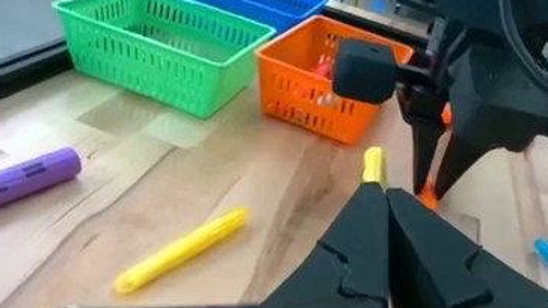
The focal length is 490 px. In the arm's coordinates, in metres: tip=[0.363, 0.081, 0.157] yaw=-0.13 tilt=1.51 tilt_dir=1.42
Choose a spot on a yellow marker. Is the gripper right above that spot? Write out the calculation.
Yellow marker: pixel (215, 230)
Spot straight below the gripper: below the image
Offset right in the image ≈ -0.056 m
Offset up in the image ≈ 0.142 m
Image right, in the arm's axes = (cos(yaw), sin(yaw)) = (cos(-0.13), sin(-0.13)) = (0.992, -0.130)
Image up, in the arm's axes = (-sin(yaw), cos(yaw)) = (0.130, 0.992)
Move = offset right × image right + offset up × image up = -0.056 × (0.992, -0.130) + 0.142 × (0.130, 0.992) = (-0.037, 0.148) m
Goal = tip + move = (0.363, 0.081) + (-0.037, 0.148) = (0.326, 0.229) m
Distance to move = √((-0.037)² + 0.148²) = 0.153 m
Lined up (within 0.02 m)? 0.153 ≥ 0.02, so no
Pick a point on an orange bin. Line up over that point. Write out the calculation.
Orange bin: pixel (299, 100)
Spot straight below the gripper: below the image
Offset right in the image ≈ -0.026 m
Offset up in the image ≈ 0.285 m
Image right, in the arm's axes = (cos(yaw), sin(yaw)) = (cos(-0.13), sin(-0.13)) = (0.992, -0.130)
Image up, in the arm's axes = (-sin(yaw), cos(yaw)) = (0.130, 0.992)
Move = offset right × image right + offset up × image up = -0.026 × (0.992, -0.130) + 0.285 × (0.130, 0.992) = (0.011, 0.286) m
Goal = tip + move = (0.363, 0.081) + (0.011, 0.286) = (0.374, 0.367) m
Distance to move = √(0.011² + 0.286²) = 0.286 m
Lined up already (within 0.02 m)? 0.286 ≥ 0.02, so no
